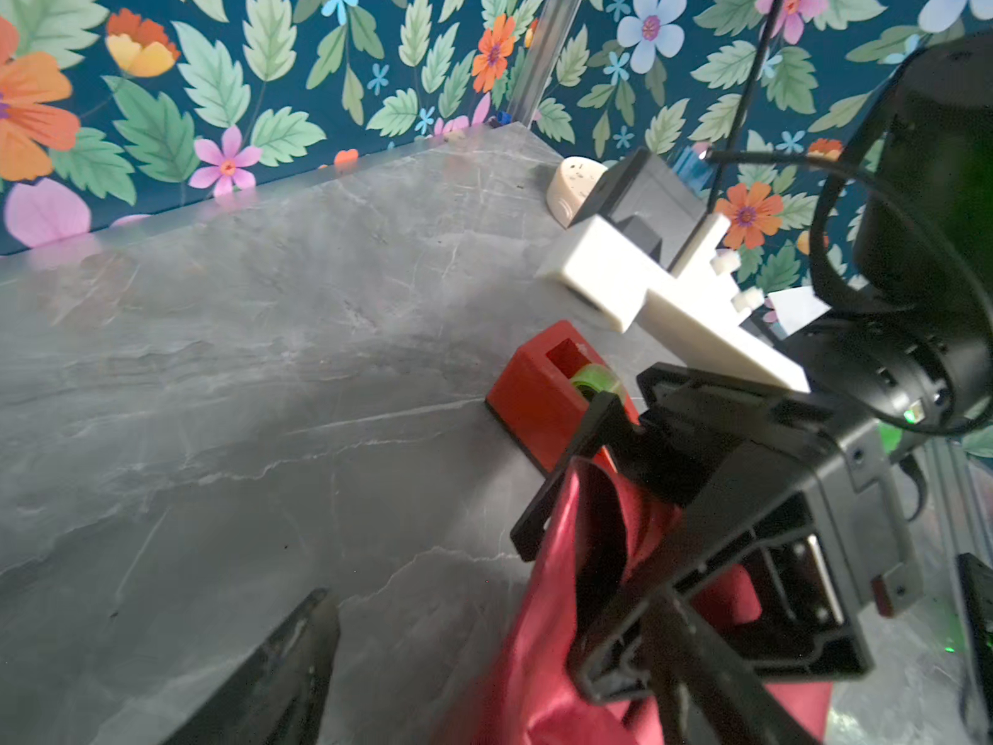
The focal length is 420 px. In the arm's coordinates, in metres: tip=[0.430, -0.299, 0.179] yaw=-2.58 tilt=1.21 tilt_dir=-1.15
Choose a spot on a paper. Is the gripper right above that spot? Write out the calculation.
Paper: pixel (544, 643)
Spot straight below the gripper: (382, 699)
Gap right in the picture ≈ 0.024 m
Gap up in the picture ≈ 0.000 m
Picture right, in the arm's axes = (cos(yaw), sin(yaw)) = (cos(-2.58), sin(-2.58)) = (-0.846, -0.533)
Picture up, in the arm's axes = (-sin(yaw), cos(yaw)) = (0.533, -0.846)
Move = gap right × picture right + gap up × picture up = 0.024 × (-0.846, -0.533) + 0.000 × (0.533, -0.846) = (-0.020, -0.013) m
New position = tip + move = (0.430, -0.299) + (-0.020, -0.013) = (0.410, -0.312) m
Length of the move = √((-0.020)² + (-0.013)²) = 0.024 m
Lined up (within 0.02 m)? 0.024 ≥ 0.02, so no
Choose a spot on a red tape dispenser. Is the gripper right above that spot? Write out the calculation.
Red tape dispenser: pixel (538, 394)
Spot straight below the gripper: (382, 699)
Gap right in the picture ≈ 0.070 m
Gap up in the picture ≈ 0.152 m
Picture right, in the arm's axes = (cos(yaw), sin(yaw)) = (cos(-2.58), sin(-2.58)) = (-0.846, -0.533)
Picture up, in the arm's axes = (-sin(yaw), cos(yaw)) = (0.533, -0.846)
Move = gap right × picture right + gap up × picture up = 0.070 × (-0.846, -0.533) + 0.152 × (0.533, -0.846) = (0.022, -0.166) m
New position = tip + move = (0.430, -0.299) + (0.022, -0.166) = (0.452, -0.465) m
Length of the move = √(0.022² + (-0.166)²) = 0.167 m
Lined up (within 0.02 m)? 0.167 ≥ 0.02, so no
